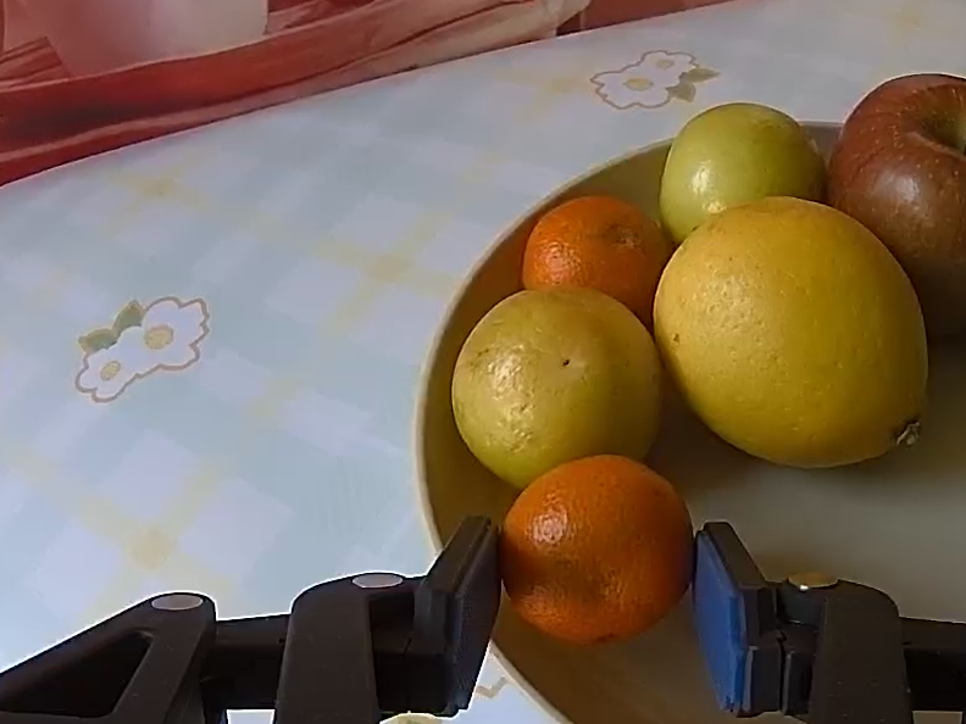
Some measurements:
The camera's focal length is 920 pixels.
<question>Putting the red-brown apple and the lemon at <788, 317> in a lunchbox without changing their sideways order in the image, on which side does the red-brown apple end up: left or right?</question>
<answer>right</answer>
<question>If you rotated the image a half turn, which side of the red-brown apple would the lemon be on, left or right?</question>
<answer>right</answer>
<question>Suppose the image is rotated 180 degrees. Which of the lemon or the green fruit at <733, 151> would end up nearer the top edge?</question>
<answer>the lemon</answer>
<question>Zoomed in at the top of this image and scrolling down, which of the green fruit at <733, 151> or the lemon comes into view first?</question>
<answer>the green fruit</answer>
